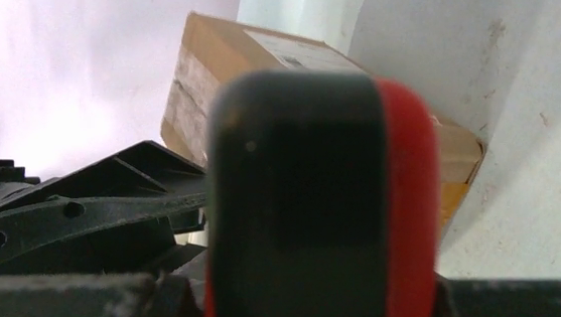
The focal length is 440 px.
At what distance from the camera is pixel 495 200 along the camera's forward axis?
8.91 inches

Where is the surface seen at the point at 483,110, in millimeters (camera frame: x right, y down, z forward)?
(113, -27, 232)

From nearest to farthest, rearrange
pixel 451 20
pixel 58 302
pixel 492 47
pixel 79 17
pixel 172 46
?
pixel 58 302 < pixel 492 47 < pixel 451 20 < pixel 79 17 < pixel 172 46

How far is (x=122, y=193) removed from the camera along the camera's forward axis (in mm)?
236

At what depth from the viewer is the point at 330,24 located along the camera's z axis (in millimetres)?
398

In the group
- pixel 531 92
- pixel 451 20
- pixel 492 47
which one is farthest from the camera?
pixel 451 20

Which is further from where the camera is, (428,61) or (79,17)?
(79,17)

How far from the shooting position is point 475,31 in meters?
0.236

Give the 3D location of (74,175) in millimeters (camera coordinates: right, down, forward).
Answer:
(-107, 9, 233)

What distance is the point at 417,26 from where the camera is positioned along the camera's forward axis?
28.3cm

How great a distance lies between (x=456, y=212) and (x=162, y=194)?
0.550 ft

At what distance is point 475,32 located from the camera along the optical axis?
0.236 m

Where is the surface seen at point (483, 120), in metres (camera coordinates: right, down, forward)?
(0.113, -0.021, 0.232)

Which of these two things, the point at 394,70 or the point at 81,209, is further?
the point at 394,70

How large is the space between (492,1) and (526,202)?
0.109 meters

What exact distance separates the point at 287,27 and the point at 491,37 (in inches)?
11.98

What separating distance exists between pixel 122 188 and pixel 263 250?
21.0 cm

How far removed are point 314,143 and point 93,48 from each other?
76.6 cm

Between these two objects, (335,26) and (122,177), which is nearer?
(122,177)

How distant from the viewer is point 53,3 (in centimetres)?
66.6

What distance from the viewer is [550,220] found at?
196mm

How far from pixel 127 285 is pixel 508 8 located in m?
0.235

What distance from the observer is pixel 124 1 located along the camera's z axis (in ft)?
2.274
